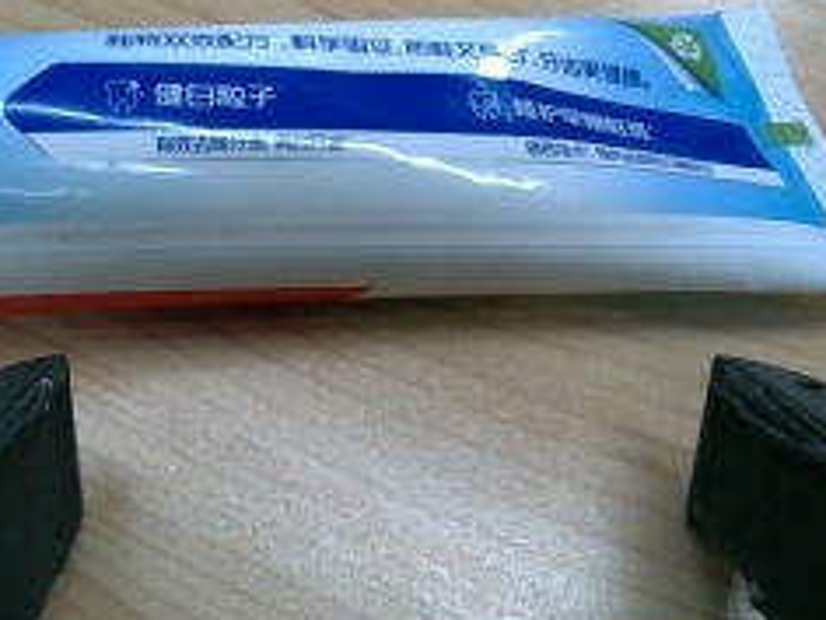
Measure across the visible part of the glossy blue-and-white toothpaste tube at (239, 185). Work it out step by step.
Real size ≈ 3.6 cm
Opposite edges: (236, 28), (242, 287)
Size in pixels = √((242 - 236)² + (287 - 28)²) = 259 px
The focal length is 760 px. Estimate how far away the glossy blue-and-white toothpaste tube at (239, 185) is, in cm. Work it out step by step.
Distance = focal length · real size / size in pixels = 760 · 3.6 / 259 = 10.6 cm
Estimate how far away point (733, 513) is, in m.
0.081
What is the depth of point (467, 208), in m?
0.102
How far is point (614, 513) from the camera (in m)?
0.104
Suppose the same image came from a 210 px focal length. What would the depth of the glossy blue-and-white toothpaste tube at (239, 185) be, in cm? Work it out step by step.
Distance = focal length · real size / size in pixels = 210 · 3.6 / 259 = 2.9 cm
